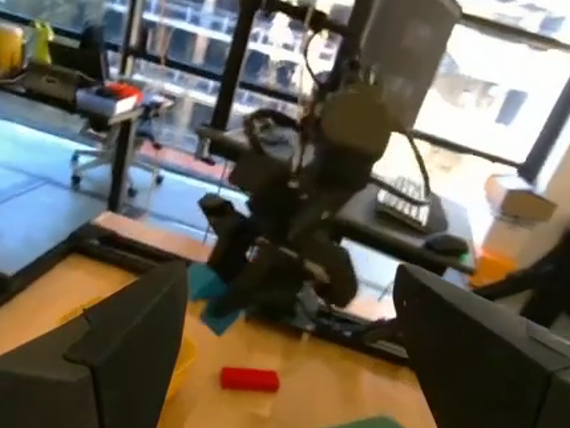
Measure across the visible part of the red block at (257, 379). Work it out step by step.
Physical span ≈ 7.4 cm
Endpoints: (220, 377), (277, 381)
Span in pixels = √((277 − 220)² + (381 − 377)²) = 57 px
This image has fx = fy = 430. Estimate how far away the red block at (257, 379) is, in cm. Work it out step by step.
Distance from the camera = focal length × physical span / span in pixels = 430 × 7.4 / 57 = 55.8 cm
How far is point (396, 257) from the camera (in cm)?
100.3
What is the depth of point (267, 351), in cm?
63.2
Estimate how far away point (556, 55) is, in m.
2.930
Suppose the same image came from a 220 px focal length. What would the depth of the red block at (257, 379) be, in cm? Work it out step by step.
Distance from the camera = focal length × physical span / span in pixels = 220 × 7.4 / 57 = 28.6 cm
